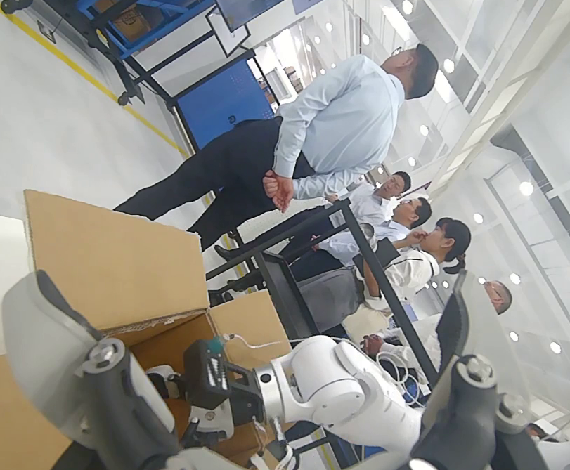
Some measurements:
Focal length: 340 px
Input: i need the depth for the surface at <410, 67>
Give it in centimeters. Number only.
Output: 140.2
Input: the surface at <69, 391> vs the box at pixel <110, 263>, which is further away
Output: box at pixel <110, 263>
